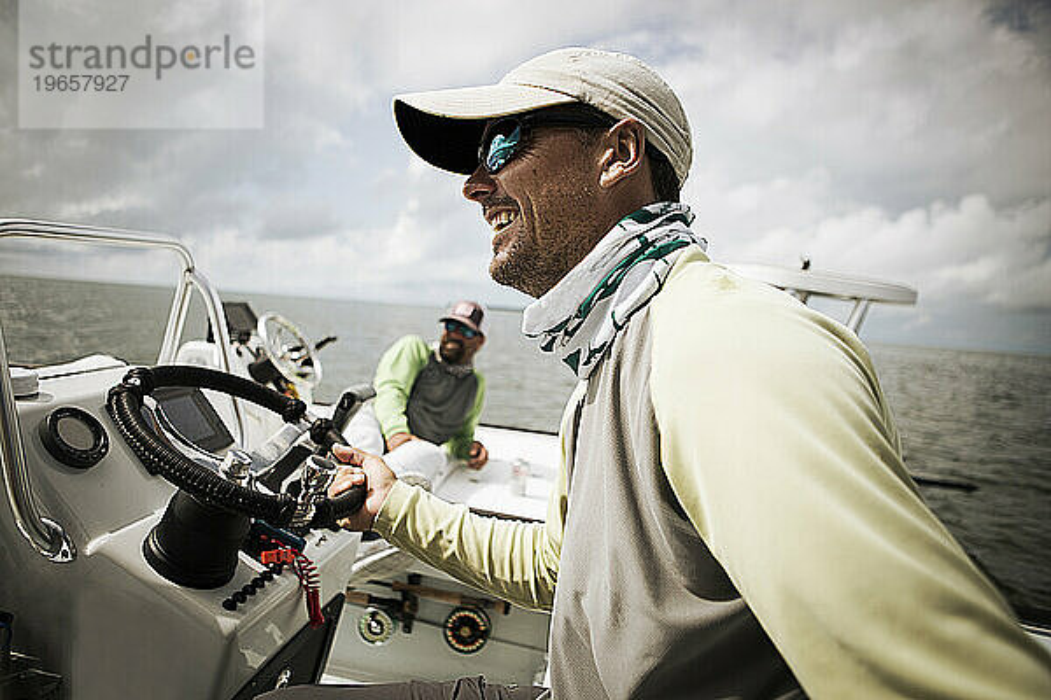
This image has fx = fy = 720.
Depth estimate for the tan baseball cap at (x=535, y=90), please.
Roughly 664 mm
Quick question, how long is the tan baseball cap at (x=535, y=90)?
Roughly 260 mm
